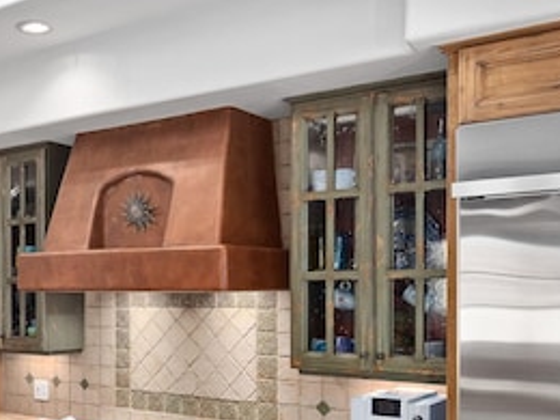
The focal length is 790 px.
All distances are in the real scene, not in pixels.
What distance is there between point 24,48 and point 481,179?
6.94 feet

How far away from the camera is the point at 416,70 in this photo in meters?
2.96

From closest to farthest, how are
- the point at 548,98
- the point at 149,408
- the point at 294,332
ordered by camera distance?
the point at 548,98
the point at 294,332
the point at 149,408

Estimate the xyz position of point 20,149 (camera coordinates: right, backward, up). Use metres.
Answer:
(-1.37, -4.03, 0.33)

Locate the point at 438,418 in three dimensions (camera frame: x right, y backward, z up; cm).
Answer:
(54, -286, -74)

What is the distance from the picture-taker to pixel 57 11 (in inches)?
122

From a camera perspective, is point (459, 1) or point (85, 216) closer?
point (459, 1)

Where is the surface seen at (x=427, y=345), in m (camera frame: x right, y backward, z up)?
(0.51, -2.89, -0.48)

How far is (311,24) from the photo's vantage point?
2955 mm

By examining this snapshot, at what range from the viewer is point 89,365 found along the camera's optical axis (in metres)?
4.08

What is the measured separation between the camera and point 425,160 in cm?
295

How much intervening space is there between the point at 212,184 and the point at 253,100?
1.23 ft

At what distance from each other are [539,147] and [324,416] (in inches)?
59.0

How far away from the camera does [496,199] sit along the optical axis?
2537 mm

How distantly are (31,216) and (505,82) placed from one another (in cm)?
241

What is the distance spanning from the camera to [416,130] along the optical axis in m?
2.99

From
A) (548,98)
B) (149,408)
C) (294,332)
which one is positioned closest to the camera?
(548,98)

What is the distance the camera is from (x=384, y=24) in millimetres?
2820

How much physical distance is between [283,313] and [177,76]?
114 centimetres

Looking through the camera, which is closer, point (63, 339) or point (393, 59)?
point (393, 59)

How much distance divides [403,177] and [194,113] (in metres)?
0.97

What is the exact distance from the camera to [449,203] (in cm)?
266

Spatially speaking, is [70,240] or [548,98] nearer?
[548,98]
